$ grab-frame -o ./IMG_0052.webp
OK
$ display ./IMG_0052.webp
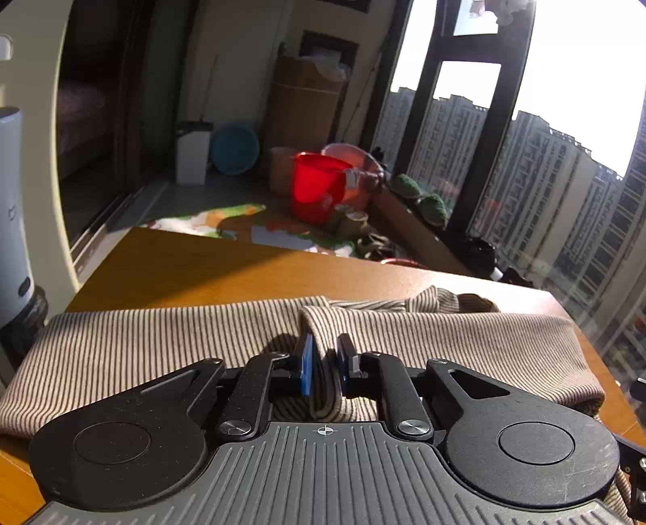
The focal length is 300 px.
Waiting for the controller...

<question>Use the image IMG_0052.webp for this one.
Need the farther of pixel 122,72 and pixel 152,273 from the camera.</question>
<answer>Pixel 122,72.</answer>
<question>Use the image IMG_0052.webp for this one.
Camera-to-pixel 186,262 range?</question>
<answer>Roughly 26.5 centimeters.</answer>
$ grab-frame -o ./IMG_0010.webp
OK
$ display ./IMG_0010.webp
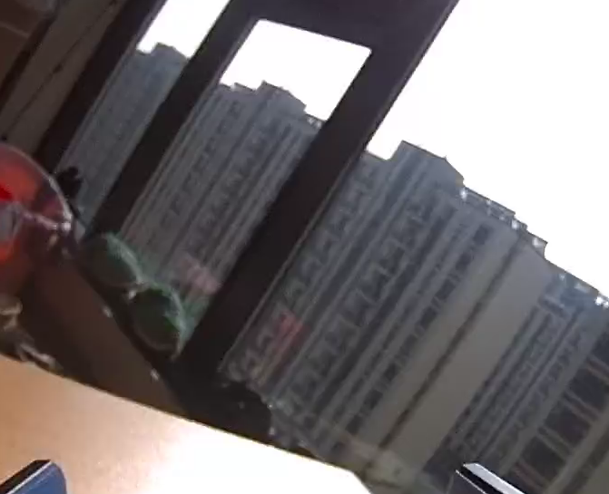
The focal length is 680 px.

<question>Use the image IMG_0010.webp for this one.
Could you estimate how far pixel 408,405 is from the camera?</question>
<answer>Roughly 126.1 centimeters.</answer>
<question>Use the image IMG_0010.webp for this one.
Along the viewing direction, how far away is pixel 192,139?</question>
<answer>Roughly 198.4 centimeters.</answer>
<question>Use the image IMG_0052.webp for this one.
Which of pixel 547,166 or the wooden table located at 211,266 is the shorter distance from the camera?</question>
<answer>The wooden table located at 211,266.</answer>
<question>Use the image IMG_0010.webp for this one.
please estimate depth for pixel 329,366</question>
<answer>Roughly 139.4 centimeters.</answer>
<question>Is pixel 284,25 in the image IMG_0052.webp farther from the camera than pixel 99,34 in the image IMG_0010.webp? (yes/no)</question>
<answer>No.</answer>
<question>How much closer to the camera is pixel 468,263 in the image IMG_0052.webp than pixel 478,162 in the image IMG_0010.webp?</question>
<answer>19.7 centimeters.</answer>
